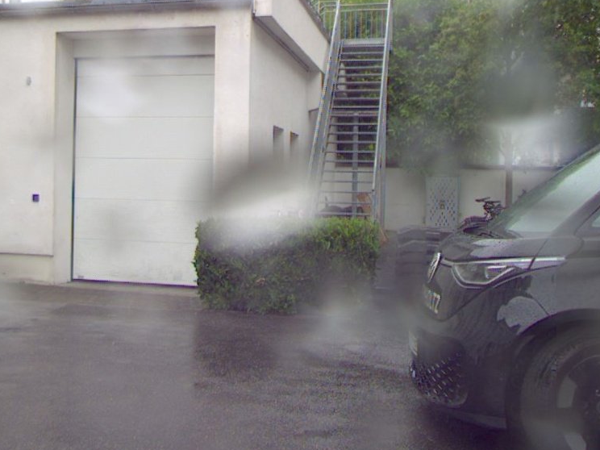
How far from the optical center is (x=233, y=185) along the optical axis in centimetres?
1095

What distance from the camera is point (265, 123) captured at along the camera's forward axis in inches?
495

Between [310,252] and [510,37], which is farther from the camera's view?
[510,37]

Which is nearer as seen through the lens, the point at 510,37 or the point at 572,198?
the point at 572,198

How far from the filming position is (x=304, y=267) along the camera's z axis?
8.89 m

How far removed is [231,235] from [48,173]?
12.4 feet

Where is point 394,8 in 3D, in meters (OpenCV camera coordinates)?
(2.47, -5.57, 21.41)

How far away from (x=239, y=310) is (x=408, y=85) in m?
13.7

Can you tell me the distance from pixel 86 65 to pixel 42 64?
2.71ft

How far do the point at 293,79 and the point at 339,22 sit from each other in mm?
7190

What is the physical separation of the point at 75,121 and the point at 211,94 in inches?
98.2

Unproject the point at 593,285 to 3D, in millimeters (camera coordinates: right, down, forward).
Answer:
(1545, 303, 4515)

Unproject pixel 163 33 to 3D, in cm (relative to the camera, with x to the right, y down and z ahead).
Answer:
(-206, -276, 1161)

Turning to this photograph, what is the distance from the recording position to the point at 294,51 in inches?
581

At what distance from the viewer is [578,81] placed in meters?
15.8

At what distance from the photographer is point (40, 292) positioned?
11.6 metres

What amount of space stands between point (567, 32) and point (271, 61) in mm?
6469

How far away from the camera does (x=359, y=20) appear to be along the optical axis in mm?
21742

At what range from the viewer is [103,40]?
464 inches

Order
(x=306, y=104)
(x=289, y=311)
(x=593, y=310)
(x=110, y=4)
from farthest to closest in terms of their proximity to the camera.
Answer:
(x=306, y=104), (x=110, y=4), (x=289, y=311), (x=593, y=310)

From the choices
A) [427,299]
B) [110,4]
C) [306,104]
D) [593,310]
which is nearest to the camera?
[593,310]

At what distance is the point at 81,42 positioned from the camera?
38.8 feet

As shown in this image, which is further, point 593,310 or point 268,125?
point 268,125
